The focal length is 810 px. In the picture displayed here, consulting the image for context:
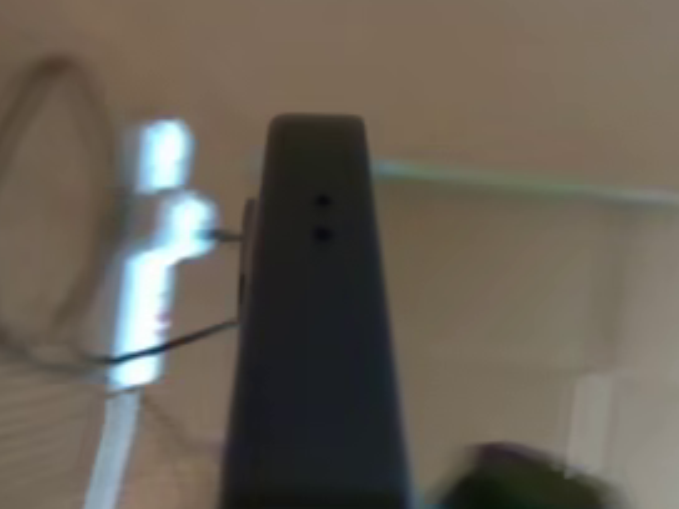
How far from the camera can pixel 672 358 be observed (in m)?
0.987

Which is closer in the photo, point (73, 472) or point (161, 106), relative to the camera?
point (73, 472)

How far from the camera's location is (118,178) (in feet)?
1.974

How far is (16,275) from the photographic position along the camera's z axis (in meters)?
0.467

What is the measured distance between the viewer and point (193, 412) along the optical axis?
82.9cm

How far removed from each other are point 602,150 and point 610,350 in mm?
258

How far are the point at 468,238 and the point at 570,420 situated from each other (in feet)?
0.833

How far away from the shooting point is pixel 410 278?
1043 mm

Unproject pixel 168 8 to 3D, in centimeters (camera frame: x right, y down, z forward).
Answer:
(-13.5, -19.2, 64.1)

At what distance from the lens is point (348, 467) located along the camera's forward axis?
0.235 feet

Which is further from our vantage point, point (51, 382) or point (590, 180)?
point (590, 180)

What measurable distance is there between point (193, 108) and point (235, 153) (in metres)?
0.160

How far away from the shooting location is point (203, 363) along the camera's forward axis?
2.818 ft

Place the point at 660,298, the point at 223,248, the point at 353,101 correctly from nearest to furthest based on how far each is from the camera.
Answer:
the point at 353,101
the point at 223,248
the point at 660,298

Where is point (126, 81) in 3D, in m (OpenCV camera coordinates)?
(-0.160, -0.129, 0.605)

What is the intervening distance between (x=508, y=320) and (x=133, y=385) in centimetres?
52.1

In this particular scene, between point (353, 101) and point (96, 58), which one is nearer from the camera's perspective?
point (96, 58)

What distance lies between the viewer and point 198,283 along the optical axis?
815 mm

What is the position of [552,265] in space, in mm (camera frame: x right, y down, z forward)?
(258, 15, 1020)

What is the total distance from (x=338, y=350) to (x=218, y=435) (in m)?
0.887

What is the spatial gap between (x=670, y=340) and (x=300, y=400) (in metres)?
0.997

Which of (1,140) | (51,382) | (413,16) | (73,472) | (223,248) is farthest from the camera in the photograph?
(223,248)

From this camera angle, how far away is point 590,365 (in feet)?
3.271
